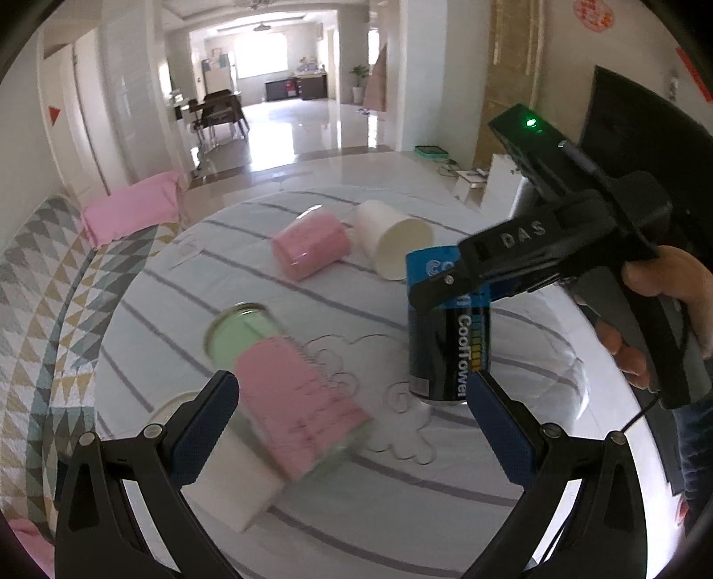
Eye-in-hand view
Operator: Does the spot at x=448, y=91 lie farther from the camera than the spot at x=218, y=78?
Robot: No
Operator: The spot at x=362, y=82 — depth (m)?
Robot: ~4.09 m
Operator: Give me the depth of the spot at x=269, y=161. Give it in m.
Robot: ~2.61 m
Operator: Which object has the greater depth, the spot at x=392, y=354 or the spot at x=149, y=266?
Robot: The spot at x=149, y=266
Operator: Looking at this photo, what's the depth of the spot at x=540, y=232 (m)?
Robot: ~0.09 m
